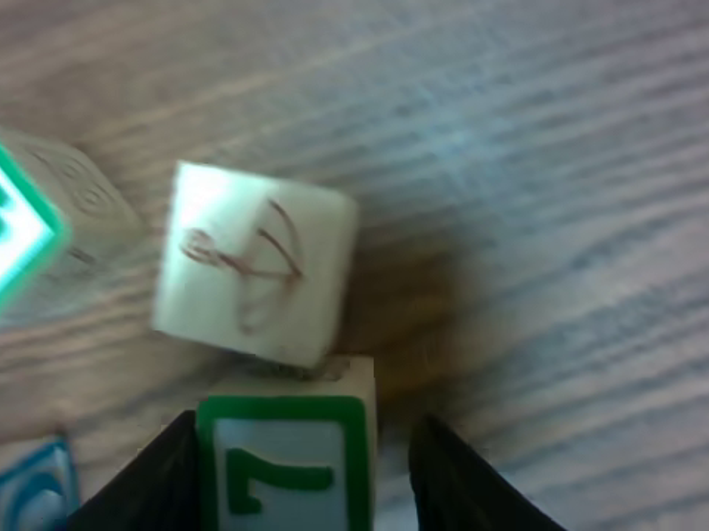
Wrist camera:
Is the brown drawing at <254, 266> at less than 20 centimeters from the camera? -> Yes
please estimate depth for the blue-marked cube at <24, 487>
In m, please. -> 0.10 meters
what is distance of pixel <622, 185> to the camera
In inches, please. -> 4 inches
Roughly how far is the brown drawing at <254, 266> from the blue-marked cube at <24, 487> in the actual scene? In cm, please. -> 8 centimeters
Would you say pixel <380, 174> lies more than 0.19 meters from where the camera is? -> No
